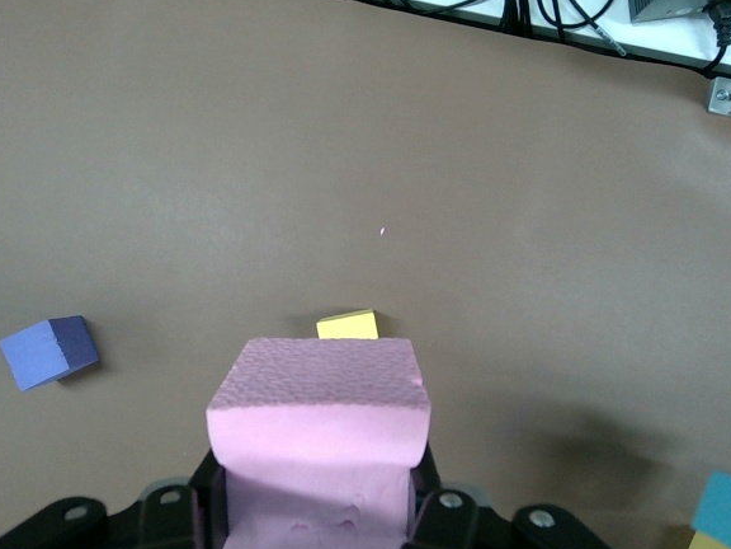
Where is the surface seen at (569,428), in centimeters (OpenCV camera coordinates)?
(23.6, 17.9, 56.8)

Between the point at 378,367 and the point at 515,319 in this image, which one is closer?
the point at 378,367

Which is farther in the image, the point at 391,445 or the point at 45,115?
the point at 45,115

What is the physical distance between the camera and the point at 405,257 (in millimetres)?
572

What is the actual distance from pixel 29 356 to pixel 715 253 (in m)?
0.77

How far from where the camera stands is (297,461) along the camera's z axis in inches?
5.18

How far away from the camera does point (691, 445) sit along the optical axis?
568 mm

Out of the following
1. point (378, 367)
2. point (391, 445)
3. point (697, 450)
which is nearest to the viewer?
point (391, 445)

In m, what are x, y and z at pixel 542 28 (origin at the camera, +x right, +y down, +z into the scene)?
(0.206, -0.286, 0.581)

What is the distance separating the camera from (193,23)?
22.72 inches

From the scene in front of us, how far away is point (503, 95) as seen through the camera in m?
0.58

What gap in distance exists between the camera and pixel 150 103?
57.5 cm

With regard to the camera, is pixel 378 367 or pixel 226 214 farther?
pixel 226 214

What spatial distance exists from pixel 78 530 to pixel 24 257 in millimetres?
589

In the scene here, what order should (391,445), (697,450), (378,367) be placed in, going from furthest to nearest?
(697,450) > (378,367) > (391,445)

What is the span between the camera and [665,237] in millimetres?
573

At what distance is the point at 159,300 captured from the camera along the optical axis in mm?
570

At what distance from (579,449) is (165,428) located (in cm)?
48.3

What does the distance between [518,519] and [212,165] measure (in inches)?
21.38

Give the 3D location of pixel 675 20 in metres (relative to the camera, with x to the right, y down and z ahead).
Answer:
(0.362, -0.296, 0.585)

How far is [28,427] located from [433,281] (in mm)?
509

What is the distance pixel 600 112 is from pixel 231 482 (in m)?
0.59

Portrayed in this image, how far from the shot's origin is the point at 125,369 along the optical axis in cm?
56.8
